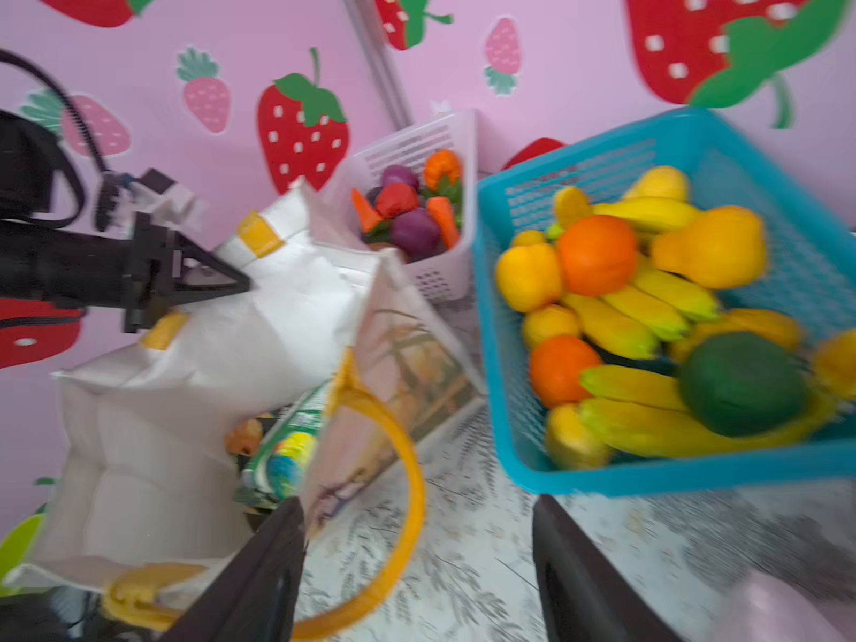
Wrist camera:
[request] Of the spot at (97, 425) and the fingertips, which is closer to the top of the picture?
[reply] the spot at (97, 425)
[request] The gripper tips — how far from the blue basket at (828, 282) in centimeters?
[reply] 34.5 cm
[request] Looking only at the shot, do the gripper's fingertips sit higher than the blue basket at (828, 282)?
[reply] no
